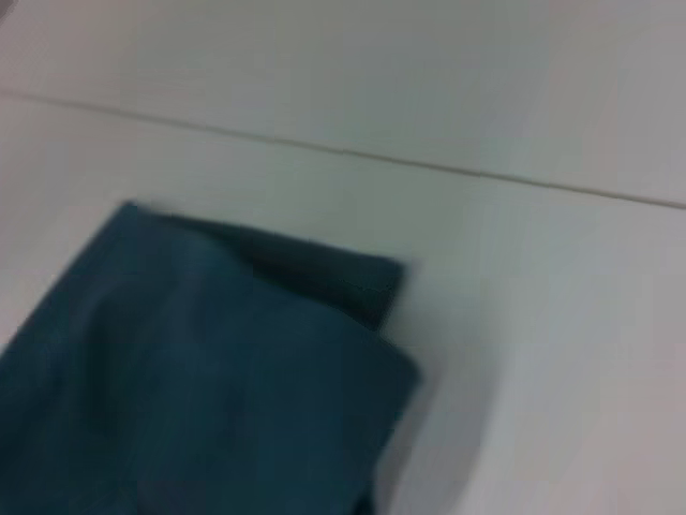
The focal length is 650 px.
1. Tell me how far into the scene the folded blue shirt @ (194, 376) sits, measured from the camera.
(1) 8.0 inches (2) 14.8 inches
2
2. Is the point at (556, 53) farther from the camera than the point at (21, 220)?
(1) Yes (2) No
2
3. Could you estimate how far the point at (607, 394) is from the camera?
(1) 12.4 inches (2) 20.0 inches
1
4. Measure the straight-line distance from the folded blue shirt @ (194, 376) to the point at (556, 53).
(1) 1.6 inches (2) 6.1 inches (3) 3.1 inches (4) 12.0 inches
4
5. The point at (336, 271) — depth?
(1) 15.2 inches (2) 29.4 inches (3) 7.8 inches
1
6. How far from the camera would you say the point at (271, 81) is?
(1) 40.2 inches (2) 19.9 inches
2
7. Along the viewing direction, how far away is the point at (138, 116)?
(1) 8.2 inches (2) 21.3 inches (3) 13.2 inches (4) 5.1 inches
2
